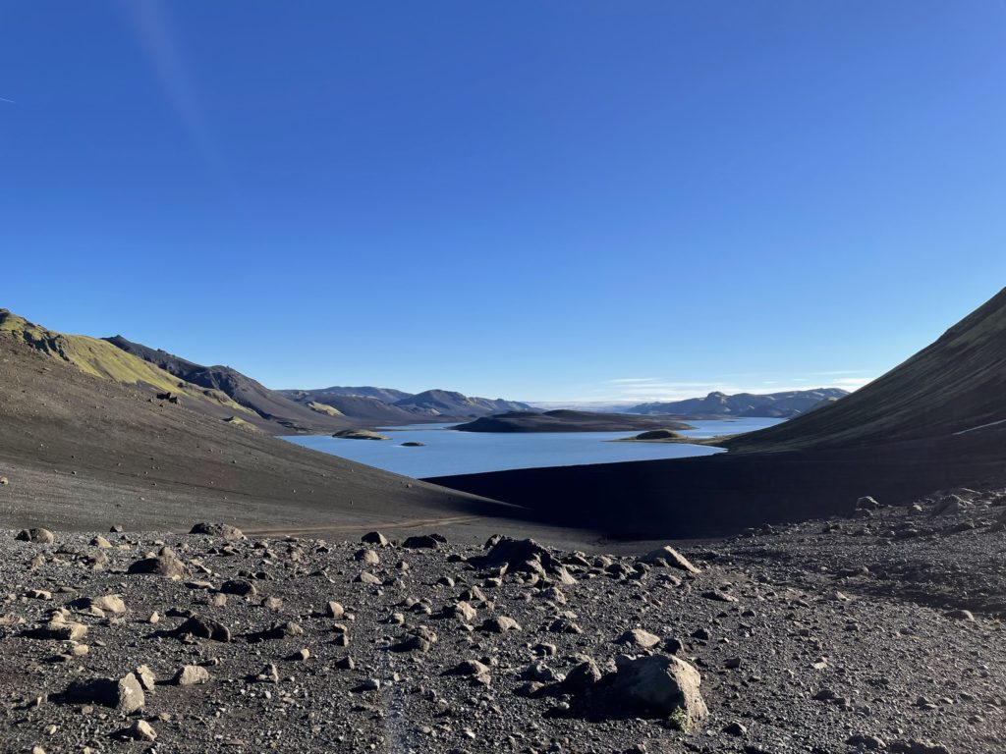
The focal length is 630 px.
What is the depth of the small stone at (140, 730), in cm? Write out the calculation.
Endpoints: (124, 732), (156, 732)
Real size ≈ 34.7 cm
Apparent size = 156 - 124 = 32 px
Depth = focal length × real size / apparent size = 630 × 34.7 / 32 = 683.2 cm
